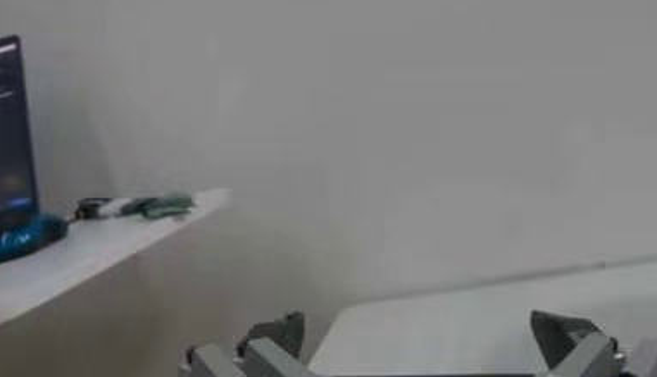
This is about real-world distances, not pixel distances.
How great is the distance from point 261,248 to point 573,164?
0.446 meters

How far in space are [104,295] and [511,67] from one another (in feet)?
2.306

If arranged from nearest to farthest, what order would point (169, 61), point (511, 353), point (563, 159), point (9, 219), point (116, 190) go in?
point (511, 353)
point (563, 159)
point (9, 219)
point (169, 61)
point (116, 190)

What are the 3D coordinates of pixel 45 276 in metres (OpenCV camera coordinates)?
(-0.209, 0.066, 0.445)

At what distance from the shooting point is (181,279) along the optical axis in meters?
0.884

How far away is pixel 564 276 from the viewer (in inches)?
27.58

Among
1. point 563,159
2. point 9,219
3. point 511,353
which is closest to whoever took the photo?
point 511,353

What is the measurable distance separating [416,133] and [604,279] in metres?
0.296

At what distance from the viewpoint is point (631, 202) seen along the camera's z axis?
2.204 ft

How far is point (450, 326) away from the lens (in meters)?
0.645

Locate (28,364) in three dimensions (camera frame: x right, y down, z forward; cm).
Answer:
(-50.2, 29.6, 100.7)

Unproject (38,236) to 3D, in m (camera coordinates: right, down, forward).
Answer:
(-0.267, 0.045, 0.556)

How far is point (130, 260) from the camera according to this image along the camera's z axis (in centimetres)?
90.2

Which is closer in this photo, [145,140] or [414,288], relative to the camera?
[414,288]

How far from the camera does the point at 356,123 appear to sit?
2.460 feet

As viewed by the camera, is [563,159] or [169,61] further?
[169,61]

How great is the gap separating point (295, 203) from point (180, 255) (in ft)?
0.673

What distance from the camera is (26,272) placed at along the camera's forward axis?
47.4cm

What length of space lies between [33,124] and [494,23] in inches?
26.76

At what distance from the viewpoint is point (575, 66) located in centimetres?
65.5

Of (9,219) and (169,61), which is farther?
(169,61)

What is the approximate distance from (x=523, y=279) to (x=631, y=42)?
0.325 m

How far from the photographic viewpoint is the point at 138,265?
0.899m
